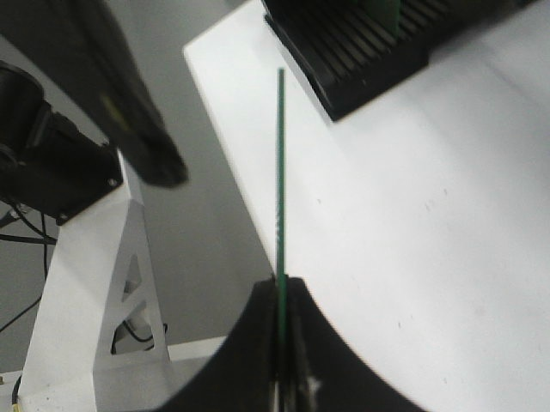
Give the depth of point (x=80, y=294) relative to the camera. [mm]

About 452 mm.

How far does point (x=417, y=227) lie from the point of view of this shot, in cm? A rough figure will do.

Around 30 cm.

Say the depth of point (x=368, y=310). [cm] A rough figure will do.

Roughly 29 cm from the viewpoint.

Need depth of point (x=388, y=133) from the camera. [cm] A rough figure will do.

Approximately 35 cm.

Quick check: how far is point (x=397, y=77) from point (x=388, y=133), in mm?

They're about 55 mm apart.

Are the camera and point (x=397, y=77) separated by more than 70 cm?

Nope

